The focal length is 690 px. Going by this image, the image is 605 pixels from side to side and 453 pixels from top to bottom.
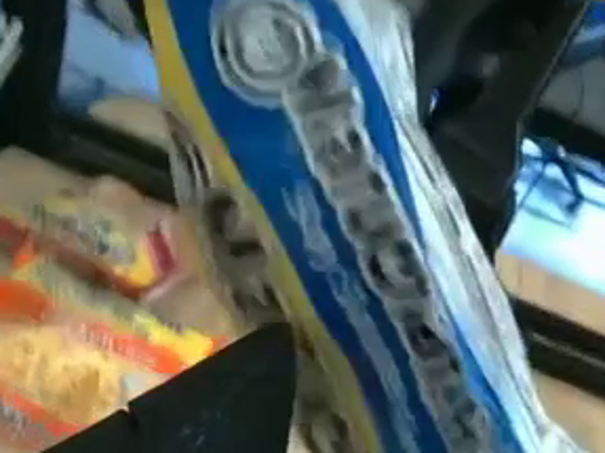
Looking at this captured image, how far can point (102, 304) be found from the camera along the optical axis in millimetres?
439

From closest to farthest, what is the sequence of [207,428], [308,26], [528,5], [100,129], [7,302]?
1. [207,428]
2. [308,26]
3. [528,5]
4. [7,302]
5. [100,129]

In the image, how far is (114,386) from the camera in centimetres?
39.7

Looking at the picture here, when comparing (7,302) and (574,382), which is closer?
(7,302)

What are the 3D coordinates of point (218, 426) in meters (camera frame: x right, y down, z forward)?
(-0.009, 0.021, 0.075)

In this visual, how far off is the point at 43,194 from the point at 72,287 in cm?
16.0

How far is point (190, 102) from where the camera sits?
102 millimetres

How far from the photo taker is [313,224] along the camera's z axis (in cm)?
10.2

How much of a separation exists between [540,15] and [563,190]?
3.213m

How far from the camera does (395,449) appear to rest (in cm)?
10.8

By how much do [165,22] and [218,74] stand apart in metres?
0.010

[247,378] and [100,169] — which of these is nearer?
[247,378]

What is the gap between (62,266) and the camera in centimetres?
46.4

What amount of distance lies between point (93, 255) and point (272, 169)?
0.393 metres

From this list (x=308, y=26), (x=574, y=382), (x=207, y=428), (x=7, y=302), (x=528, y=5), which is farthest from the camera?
(x=574, y=382)

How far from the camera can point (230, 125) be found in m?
0.101

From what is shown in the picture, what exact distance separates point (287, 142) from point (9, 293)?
0.371 metres

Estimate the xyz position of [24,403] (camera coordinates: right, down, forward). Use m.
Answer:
(-0.143, 0.093, 0.388)

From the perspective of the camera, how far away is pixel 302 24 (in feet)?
0.320

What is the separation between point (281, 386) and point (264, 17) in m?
0.051

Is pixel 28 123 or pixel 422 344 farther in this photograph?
pixel 28 123

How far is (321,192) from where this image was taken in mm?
101

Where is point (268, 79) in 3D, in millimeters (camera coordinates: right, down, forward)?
(-4, -21, 99)
